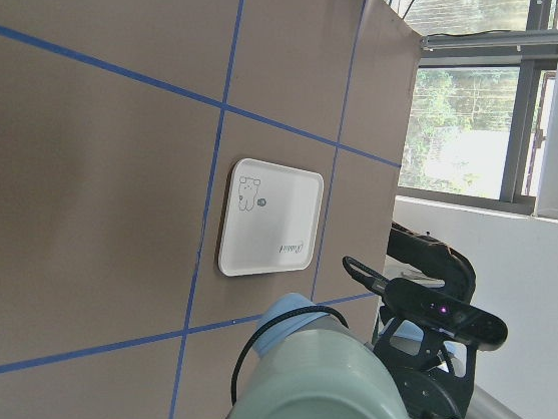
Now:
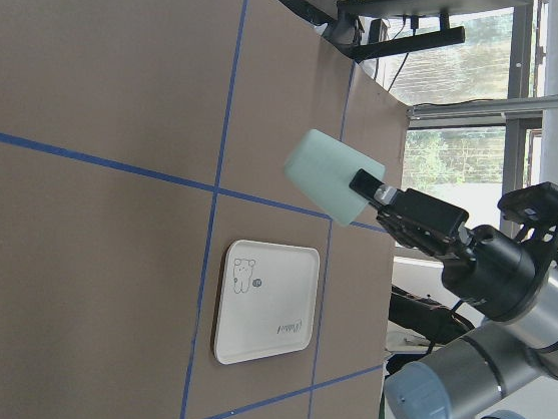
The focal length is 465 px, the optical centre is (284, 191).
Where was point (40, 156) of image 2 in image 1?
[48, 56]
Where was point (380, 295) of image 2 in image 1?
[380, 225]
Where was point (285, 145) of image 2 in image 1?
[293, 66]
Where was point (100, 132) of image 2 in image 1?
[108, 36]
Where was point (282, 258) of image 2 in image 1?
[286, 180]
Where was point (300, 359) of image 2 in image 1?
[300, 278]
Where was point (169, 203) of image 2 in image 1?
[177, 116]
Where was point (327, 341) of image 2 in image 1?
[326, 264]
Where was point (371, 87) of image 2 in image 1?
[385, 13]
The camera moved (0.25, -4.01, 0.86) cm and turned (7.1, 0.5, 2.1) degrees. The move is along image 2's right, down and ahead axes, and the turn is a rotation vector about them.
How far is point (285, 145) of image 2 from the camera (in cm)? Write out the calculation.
In image 1: (293, 66)
Lens distortion: small
With the camera's turn undone = (293, 66) rotated by (-7.1, -0.5, -2.1) degrees = (285, 126)
Shift in y = 126 − 145 = -19 px
Pixels from centre = 126 − 191 = -65 px
Depth = (focal length × move down − pixels from centre × move ahead) / shift = (465 × (-4.01) − (-65) × 0.86) / (-19) = (-1864.65 − (-55.9)) / (-19) = -1808.75 / (-19) = 95.2 cm
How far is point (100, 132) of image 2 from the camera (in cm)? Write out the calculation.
In image 1: (108, 36)
Lens distortion: small
With the camera's turn undone = (108, 36) rotated by (-7.1, -0.5, -2.1) degrees = (105, 104)
Shift in y = 104 − 132 = -28 px
Pixels from centre = 104 − 191 = -87 px
Depth = (focal length × move down − pixels from centre × move ahead) / shift = (465 × (-4.01) − (-87) × 0.86) / (-28) = (-1864.65 − (-74.82)) / (-28) = -1789.83 / (-28) = 63.9 cm
